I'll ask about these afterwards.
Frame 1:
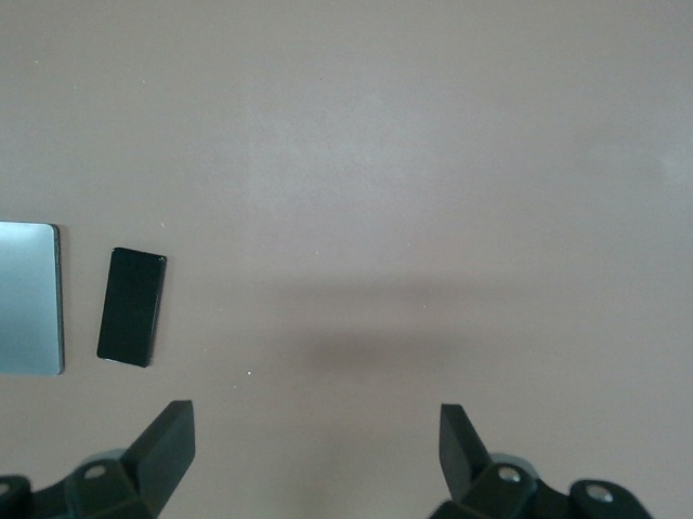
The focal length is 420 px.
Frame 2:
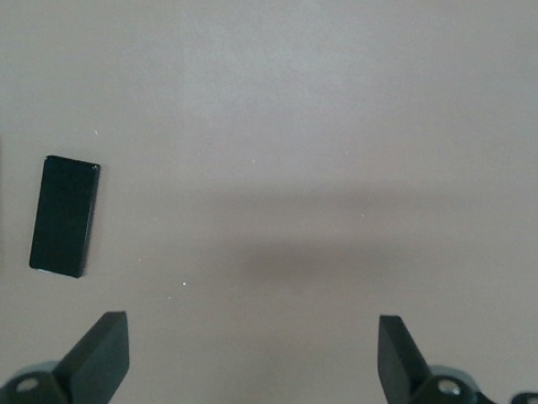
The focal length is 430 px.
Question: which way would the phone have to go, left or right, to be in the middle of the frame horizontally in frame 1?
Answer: right

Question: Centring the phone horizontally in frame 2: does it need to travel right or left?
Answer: right

